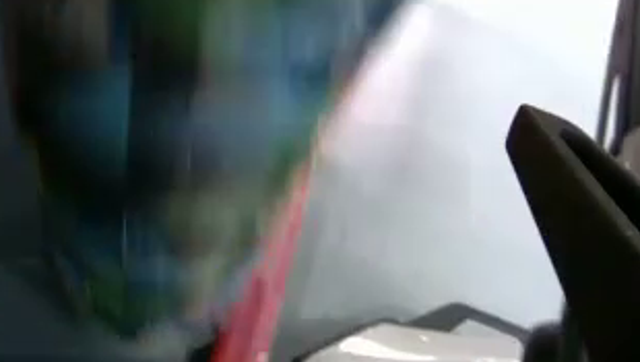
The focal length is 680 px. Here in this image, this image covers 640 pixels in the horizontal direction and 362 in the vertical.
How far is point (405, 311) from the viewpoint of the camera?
1.320m

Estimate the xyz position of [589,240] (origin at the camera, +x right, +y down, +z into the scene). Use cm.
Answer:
(4.0, 0.9, 11.3)

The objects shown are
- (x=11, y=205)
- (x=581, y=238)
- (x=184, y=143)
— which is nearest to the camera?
(x=184, y=143)

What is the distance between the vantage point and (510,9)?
1682 mm

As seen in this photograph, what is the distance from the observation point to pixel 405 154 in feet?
4.765

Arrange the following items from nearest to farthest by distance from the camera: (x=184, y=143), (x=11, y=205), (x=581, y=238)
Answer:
(x=184, y=143) < (x=581, y=238) < (x=11, y=205)

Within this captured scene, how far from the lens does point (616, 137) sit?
469mm

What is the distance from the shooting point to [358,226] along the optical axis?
4.443 feet

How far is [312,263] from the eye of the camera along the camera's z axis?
1.301m

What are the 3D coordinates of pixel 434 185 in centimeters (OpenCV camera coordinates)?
(22.4, 0.8, 144.3)

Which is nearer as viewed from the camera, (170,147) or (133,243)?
(170,147)

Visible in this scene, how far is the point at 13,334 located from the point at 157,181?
0.479 ft

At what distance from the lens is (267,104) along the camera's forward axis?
0.088 meters

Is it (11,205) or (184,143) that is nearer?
(184,143)

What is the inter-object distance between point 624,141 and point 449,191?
0.988 metres

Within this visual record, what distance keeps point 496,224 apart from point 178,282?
1353 mm

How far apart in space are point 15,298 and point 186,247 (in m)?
0.127

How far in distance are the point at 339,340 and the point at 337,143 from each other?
0.492 m

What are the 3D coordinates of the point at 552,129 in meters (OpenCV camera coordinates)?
(0.040, -0.009, 0.127)

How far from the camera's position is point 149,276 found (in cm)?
13.3

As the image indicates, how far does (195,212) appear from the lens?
10.9cm

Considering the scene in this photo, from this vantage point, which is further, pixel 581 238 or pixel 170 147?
pixel 581 238

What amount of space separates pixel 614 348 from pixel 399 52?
1.479 meters
